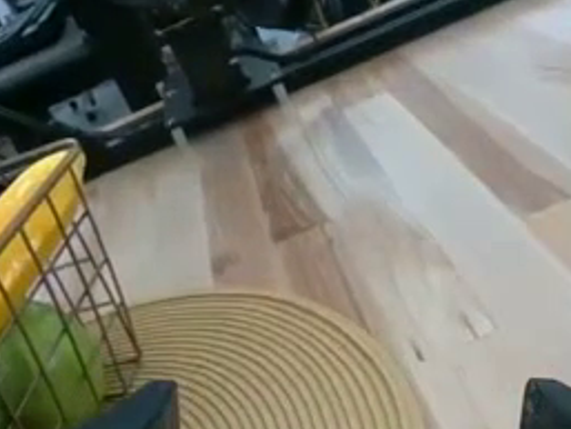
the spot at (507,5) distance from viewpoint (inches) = 27
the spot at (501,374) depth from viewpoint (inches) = 12
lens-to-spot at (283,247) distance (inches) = 18
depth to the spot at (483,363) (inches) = 12
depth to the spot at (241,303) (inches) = 16
